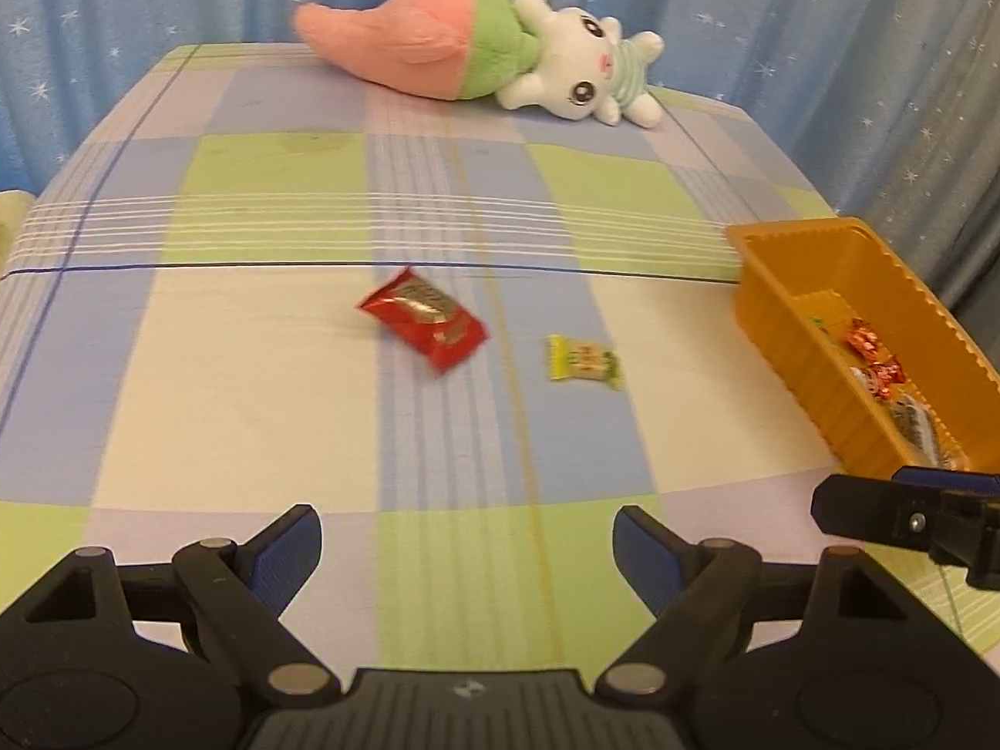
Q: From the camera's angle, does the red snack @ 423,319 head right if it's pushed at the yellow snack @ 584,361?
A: yes
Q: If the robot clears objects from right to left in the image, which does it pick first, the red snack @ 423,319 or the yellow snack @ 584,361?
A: the yellow snack
